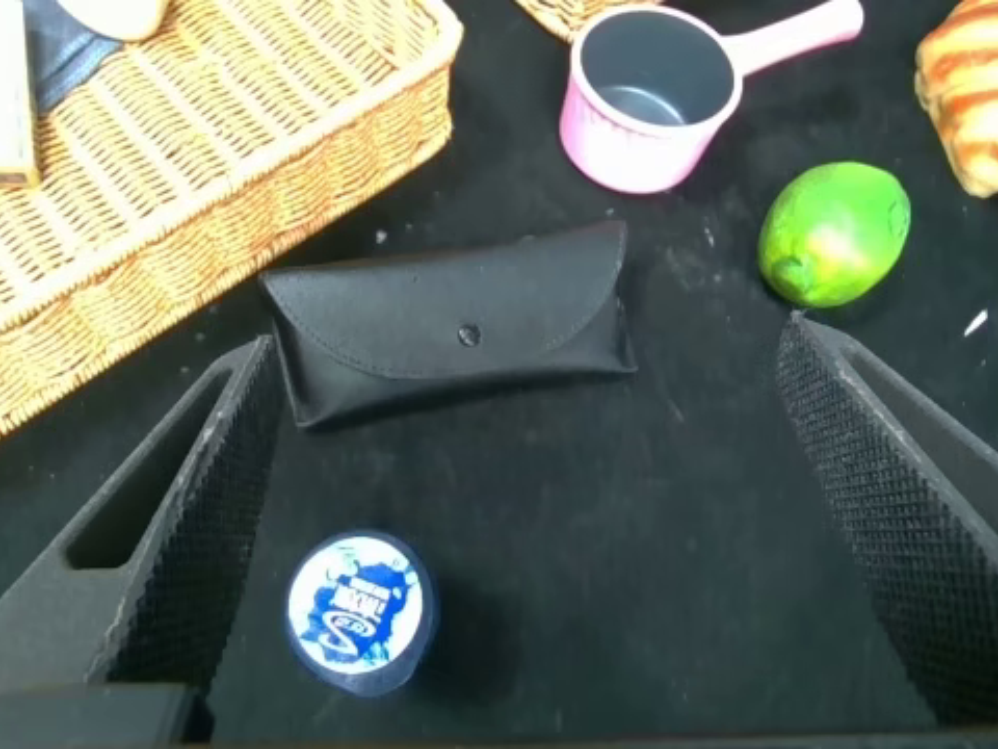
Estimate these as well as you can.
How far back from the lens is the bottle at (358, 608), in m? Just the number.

0.206

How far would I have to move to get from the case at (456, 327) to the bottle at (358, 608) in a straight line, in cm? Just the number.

13.5

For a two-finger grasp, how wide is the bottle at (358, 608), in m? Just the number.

0.046

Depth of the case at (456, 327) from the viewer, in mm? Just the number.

300

